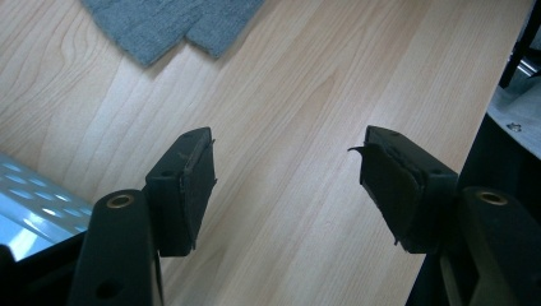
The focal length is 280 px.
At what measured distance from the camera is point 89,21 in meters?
0.184

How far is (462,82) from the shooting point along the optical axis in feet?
0.736

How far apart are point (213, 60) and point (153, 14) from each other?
0.051m

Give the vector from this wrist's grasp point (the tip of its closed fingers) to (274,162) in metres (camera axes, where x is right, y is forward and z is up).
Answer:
(-0.002, 0.081, -0.011)

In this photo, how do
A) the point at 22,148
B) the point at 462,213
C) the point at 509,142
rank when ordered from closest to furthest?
1. the point at 462,213
2. the point at 22,148
3. the point at 509,142

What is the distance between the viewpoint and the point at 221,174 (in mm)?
182

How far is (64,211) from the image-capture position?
0.401 feet

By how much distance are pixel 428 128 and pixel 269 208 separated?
13.7 cm

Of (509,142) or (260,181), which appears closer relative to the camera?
(260,181)

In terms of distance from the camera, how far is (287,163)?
0.623 ft

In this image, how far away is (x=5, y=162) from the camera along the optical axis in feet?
0.478

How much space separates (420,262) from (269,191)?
0.119 meters

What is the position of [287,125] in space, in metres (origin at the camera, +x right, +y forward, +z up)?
(0.012, 0.194, 0.019)

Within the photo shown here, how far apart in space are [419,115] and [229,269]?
17.9 centimetres

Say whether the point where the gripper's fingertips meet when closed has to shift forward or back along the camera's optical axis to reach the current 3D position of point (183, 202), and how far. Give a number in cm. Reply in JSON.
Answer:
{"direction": "back", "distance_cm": 3.1}

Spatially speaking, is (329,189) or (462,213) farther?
(329,189)

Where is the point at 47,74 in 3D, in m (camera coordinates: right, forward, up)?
(-0.141, 0.174, 0.050)

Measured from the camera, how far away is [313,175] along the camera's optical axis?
192 millimetres

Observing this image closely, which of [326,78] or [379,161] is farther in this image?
[326,78]

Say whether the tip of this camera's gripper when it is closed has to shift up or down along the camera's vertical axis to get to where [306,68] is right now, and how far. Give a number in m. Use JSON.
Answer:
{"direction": "up", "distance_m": 0.058}

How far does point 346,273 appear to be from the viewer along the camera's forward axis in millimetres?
184

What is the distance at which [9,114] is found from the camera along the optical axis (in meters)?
0.167

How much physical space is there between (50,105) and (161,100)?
0.218ft

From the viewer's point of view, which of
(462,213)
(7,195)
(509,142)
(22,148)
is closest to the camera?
(462,213)

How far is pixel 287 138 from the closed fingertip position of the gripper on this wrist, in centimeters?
8.6

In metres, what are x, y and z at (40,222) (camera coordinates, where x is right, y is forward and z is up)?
(-0.072, 0.086, -0.022)

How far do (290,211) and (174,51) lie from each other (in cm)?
13.5
